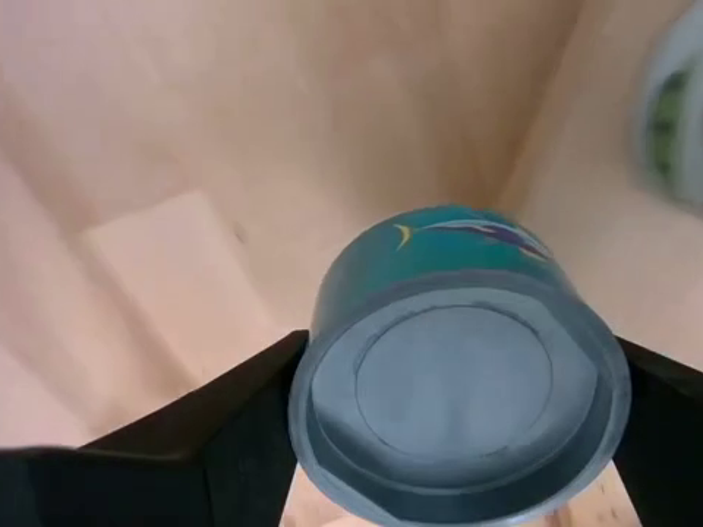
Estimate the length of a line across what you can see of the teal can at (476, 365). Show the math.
Actual size ≈ 5.5 cm
Edge pixels: (299, 365), (626, 365)
Apparent size = 626 − 299 = 327 px
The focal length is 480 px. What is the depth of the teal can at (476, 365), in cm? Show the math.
Distance from the camera = focal length × actual size ÷ apparent size = 480 × 5.5 ÷ 327 = 8.1 cm
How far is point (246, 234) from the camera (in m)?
0.16
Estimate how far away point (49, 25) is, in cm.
12.4
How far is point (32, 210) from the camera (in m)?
0.15
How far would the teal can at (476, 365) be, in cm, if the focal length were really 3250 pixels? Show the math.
Distance from the camera = focal length × actual size ÷ apparent size = 3250 × 5.5 ÷ 327 = 54.7 cm
